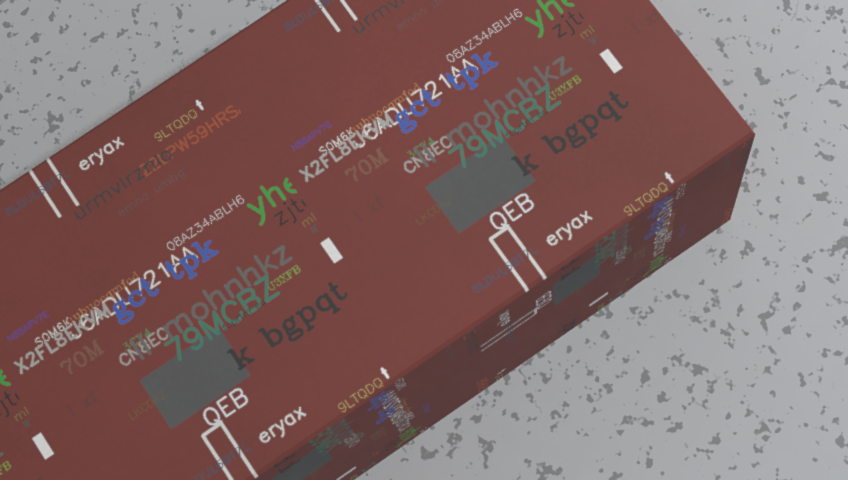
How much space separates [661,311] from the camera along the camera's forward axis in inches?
17.09

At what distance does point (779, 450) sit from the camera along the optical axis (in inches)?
16.67

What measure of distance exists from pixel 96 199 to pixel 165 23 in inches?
3.67

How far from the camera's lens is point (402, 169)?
37.9 cm

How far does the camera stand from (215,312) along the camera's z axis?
374mm

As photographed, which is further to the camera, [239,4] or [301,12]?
[239,4]

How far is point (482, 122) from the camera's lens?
381 millimetres

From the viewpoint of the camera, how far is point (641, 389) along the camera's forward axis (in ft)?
1.409

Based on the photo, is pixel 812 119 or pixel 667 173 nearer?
pixel 667 173

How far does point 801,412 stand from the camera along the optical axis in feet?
1.395

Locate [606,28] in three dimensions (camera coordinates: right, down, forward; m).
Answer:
(0.038, -0.044, 0.384)

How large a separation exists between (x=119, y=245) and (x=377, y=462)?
8.7cm

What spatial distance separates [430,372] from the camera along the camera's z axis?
381 millimetres

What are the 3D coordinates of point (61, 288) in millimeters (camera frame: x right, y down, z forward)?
(-75, 10, 378)

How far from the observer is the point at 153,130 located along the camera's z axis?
0.386 m

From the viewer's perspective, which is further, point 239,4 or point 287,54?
point 239,4

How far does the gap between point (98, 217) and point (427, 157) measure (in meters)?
0.070

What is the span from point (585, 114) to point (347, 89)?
50mm

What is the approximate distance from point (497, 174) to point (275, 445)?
7.1cm

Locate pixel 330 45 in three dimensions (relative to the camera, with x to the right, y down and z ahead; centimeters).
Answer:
(-2.0, -4.1, 38.8)

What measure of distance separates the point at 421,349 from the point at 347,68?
63 millimetres
